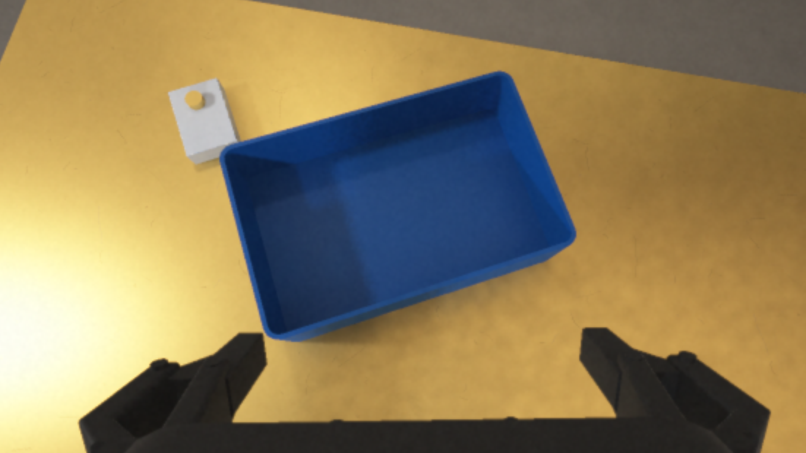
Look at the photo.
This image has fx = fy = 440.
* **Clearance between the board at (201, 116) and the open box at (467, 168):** 3.0 cm
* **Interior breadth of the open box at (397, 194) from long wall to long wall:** 17.3 cm
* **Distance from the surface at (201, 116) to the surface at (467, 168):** 27.7 cm
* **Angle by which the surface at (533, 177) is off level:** 90°
